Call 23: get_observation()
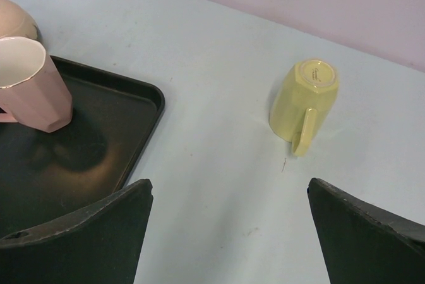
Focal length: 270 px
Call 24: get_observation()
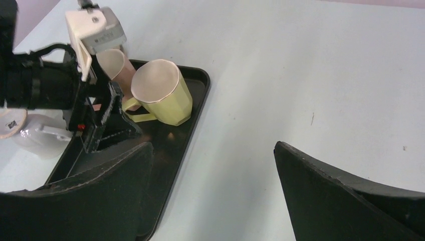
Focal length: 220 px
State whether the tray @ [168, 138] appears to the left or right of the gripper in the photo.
left
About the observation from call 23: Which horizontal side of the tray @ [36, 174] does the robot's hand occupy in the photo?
right
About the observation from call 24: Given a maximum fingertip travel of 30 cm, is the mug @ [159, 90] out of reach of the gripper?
nope
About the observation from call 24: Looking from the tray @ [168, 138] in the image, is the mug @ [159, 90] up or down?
up
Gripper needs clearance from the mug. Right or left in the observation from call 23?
left
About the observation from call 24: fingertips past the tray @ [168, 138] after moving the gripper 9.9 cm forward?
nope
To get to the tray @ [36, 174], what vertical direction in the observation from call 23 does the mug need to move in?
down
